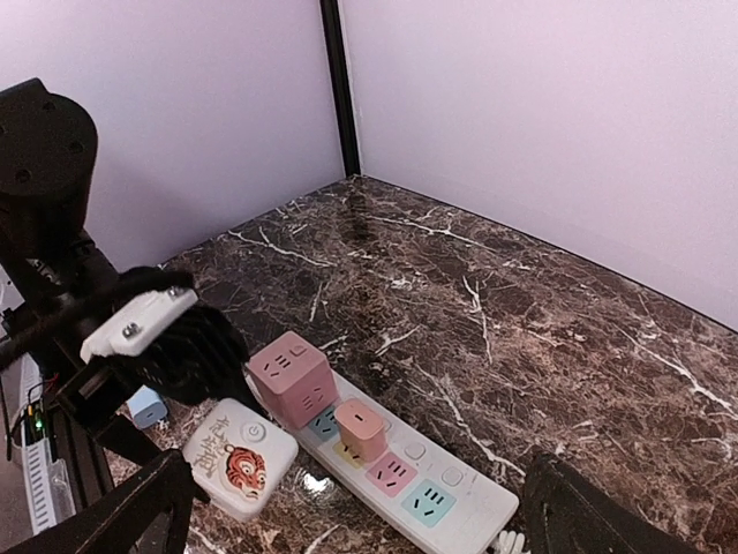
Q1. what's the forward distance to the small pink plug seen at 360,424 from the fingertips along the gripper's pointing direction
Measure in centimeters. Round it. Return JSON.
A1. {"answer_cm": 17}

